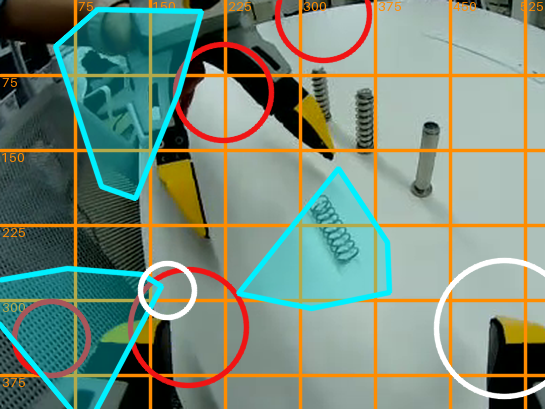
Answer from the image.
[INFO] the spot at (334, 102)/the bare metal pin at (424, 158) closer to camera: the bare metal pin at (424, 158)
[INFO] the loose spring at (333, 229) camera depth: 0.19m
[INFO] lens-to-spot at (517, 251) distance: 0.14m
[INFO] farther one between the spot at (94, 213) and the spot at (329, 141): the spot at (94, 213)
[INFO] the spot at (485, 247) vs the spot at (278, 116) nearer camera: the spot at (485, 247)
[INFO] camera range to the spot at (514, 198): 0.17m
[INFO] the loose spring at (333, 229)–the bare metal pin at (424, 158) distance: 0.08m
